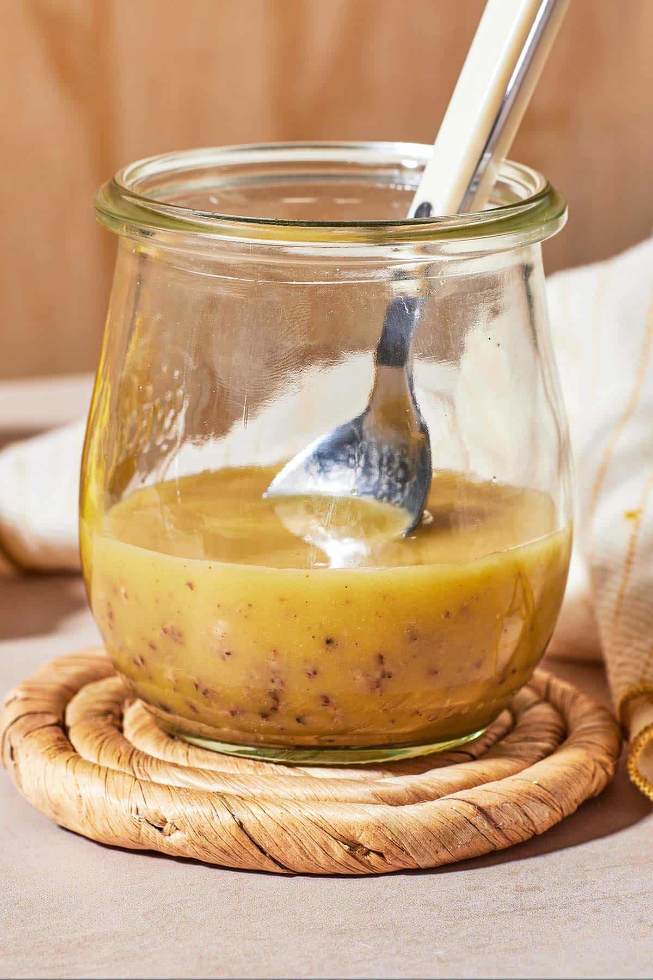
How far off is the jar base at pixel (328, 752) from whoever took this picture in inches?
=> It's roughly 10.7in from the lens.
Estimate how far from the lens the jar rim at pixel (168, 215) is. I need it in inches.
=> Roughly 10.2in.
what is distance between the jar rim at pixel (168, 215) and the glass jar at pixel (286, 378)
I need it in inches.
=> 1.1in
Tell me the distance from the camera to the glass jar at pixel (286, 378). I need it in inches.
=> It's about 10.3in away.
Can you tell how far pixel (350, 532) is from the camera in inches?
=> That's 10.2in.
What's the range from the camera to pixel (524, 642) in inches?
=> Roughly 10.8in from the viewpoint.
Find the depth of pixel (78, 836). I need it in inches.
=> About 10.6in from the camera.
